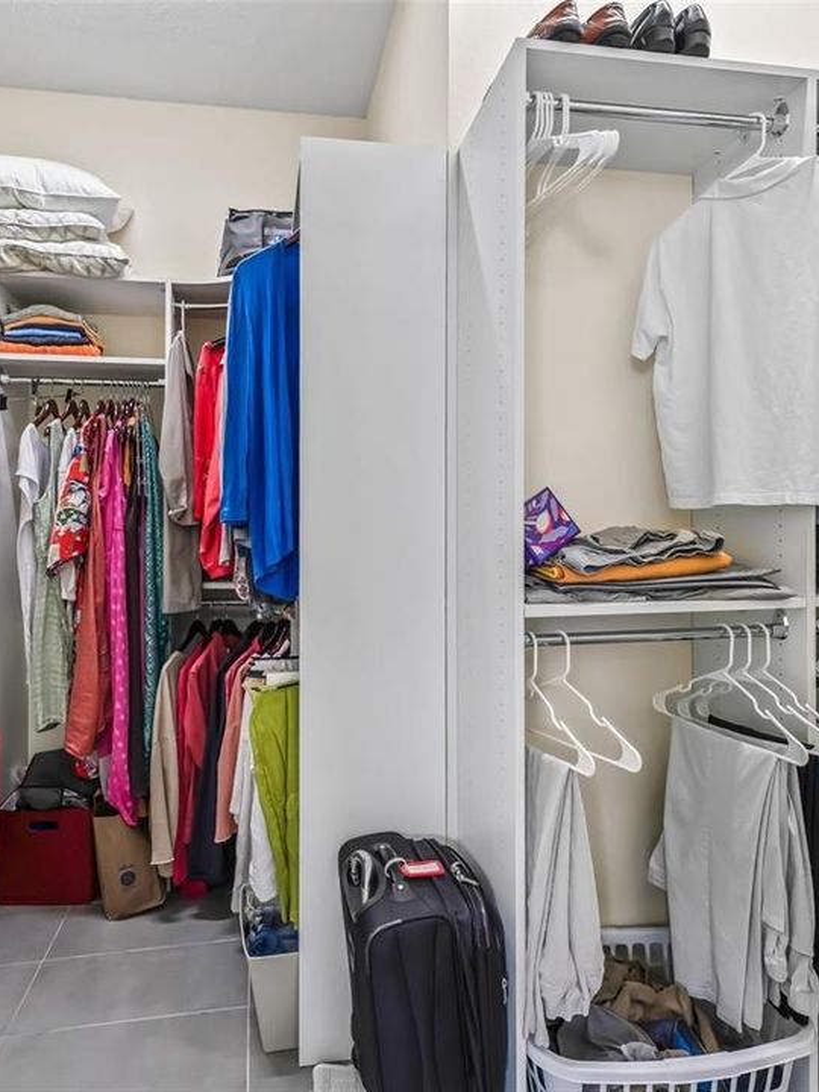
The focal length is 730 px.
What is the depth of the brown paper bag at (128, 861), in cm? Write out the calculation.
Opposite edges: (115, 814), (130, 917)
Actual size across the view ≈ 34.0 cm
Size in pixels = √((130 - 115)² + (917 - 814)²) = 104 px
Depth = focal length × actual size / size in pixels = 730 × 34.0 / 104 = 238.7 cm
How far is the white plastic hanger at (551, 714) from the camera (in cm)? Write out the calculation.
Opposite edges: (560, 636), (590, 777)
Actual size across the view ≈ 24.5 cm
Size in pixels = √((590 - 560)² + (777 - 636)²) = 144 px
Depth = focal length × actual size / size in pixels = 730 × 24.5 / 144 = 124.2 cm
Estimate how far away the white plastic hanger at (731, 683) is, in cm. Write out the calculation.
Opposite edges: (653, 698), (809, 758)
Actual size across the view ≈ 34.7 cm
Size in pixels = √((809 - 653)² + (758 - 698)²) = 167 px
Depth = focal length × actual size / size in pixels = 730 × 34.7 / 167 = 151.7 cm
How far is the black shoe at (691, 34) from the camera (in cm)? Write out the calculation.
Opposite edges: (693, 3), (693, 57)
Actual size across the view ≈ 10.1 cm
Size in pixels = 57 - 3 = 54 px
Depth = focal length × actual size / size in pixels = 730 × 10.1 / 54 = 136.5 cm
